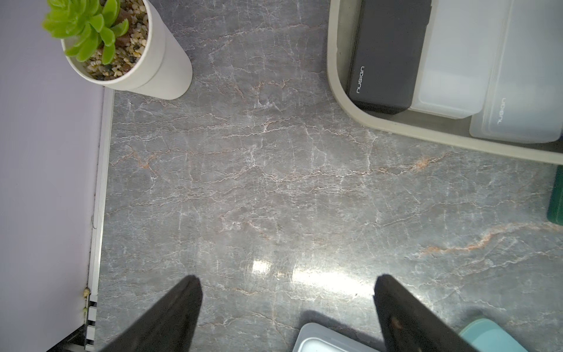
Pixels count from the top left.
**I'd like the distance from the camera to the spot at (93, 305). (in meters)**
Estimated at 0.319 m.

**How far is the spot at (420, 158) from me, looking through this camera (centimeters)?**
Approximately 24.2 cm.

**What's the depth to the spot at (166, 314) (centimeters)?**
Its depth is about 7.3 cm.

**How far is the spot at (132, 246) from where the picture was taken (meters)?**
I'd say 0.286 m.

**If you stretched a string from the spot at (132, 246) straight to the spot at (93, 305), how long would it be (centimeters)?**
Around 13.7 cm.

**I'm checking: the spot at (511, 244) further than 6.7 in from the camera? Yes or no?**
Yes

